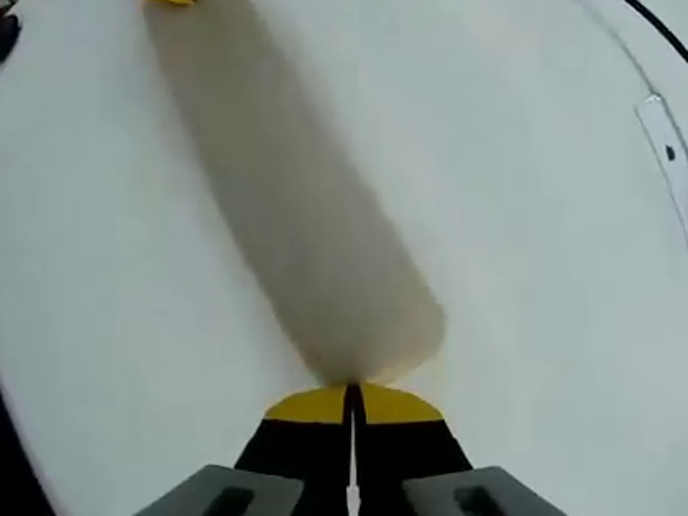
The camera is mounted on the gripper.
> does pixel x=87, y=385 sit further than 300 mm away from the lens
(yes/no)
no
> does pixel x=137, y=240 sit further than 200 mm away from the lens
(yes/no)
no
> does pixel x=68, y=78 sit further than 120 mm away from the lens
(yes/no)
yes
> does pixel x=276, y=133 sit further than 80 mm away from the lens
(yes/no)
yes
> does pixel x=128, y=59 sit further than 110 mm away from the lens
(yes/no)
yes
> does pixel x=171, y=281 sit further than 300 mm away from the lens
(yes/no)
no
